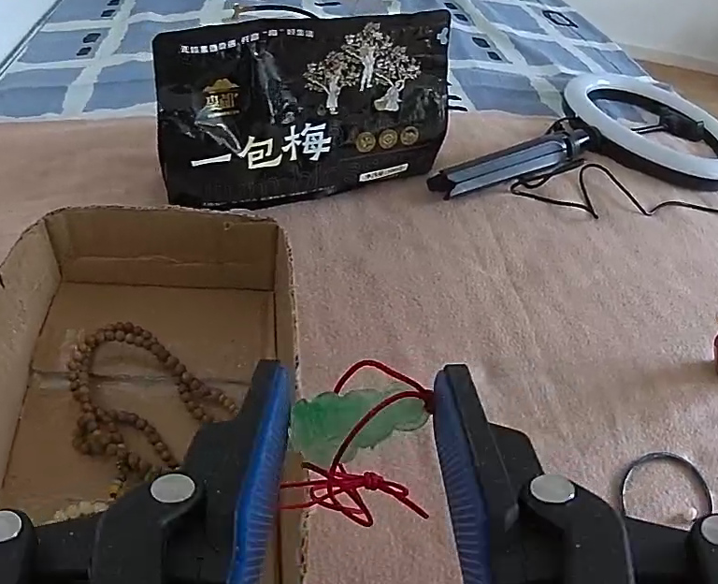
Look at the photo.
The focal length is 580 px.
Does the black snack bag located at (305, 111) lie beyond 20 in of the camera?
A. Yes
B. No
B
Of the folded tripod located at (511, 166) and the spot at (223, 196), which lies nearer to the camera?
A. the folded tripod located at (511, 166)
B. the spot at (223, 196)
B
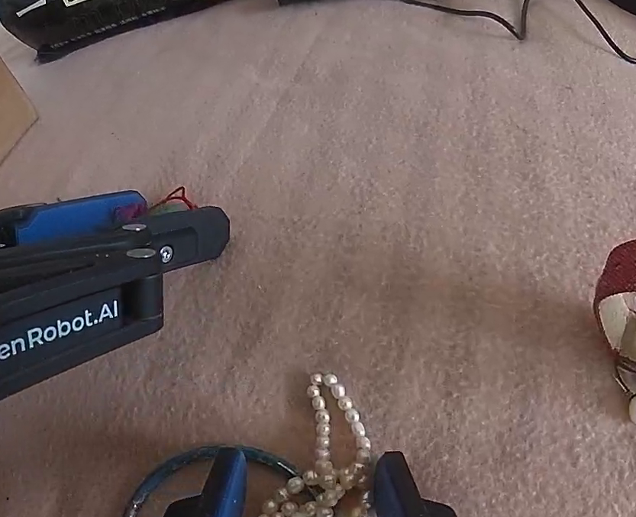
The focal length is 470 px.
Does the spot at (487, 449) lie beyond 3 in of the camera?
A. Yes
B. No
A
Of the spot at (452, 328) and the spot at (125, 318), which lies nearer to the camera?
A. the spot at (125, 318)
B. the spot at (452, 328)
A
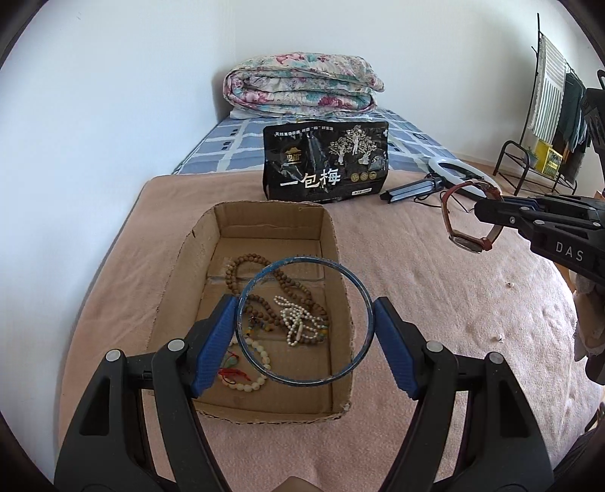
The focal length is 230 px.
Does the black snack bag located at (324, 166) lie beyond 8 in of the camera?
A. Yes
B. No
A
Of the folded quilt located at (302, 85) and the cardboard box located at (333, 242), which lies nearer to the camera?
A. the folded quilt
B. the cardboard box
B
